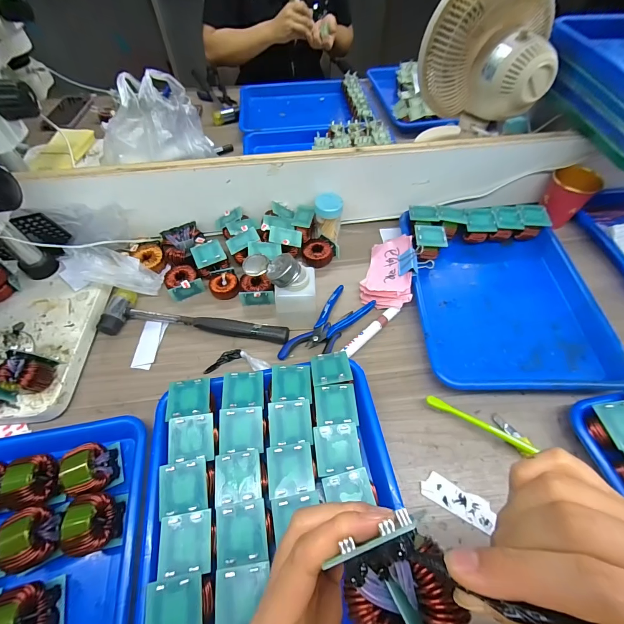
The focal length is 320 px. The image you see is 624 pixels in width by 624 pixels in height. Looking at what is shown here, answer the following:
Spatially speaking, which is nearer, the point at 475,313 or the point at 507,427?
the point at 507,427

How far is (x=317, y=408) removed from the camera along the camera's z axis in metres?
0.343

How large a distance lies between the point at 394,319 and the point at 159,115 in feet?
1.677

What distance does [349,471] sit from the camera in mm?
308

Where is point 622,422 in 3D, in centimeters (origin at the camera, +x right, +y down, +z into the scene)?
(32.6, 11.6, 33.1)

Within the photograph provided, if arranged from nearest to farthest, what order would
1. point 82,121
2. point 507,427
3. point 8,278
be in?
point 507,427, point 8,278, point 82,121

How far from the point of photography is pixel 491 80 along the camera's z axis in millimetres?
497

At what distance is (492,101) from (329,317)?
44.7 centimetres

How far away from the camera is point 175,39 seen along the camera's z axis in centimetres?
150.9

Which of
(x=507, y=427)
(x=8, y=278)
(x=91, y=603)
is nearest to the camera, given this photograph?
(x=91, y=603)

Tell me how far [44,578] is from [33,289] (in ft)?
1.219

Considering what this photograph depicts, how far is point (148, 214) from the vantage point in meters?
0.521

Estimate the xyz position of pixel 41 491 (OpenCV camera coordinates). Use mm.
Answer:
(-274, 182, 319)

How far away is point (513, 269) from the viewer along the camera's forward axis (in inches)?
20.46

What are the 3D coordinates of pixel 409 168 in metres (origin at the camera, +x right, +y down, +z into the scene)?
(0.218, -0.322, 0.706)

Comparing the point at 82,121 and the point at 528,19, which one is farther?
the point at 82,121

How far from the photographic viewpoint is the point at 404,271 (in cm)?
47.1

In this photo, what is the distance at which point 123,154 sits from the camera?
0.508 m

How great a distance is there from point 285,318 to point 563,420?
36.2 cm

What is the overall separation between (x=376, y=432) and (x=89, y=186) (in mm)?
520

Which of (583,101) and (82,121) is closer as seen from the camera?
(583,101)

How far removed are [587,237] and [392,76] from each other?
70.9 centimetres

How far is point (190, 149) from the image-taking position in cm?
59.3
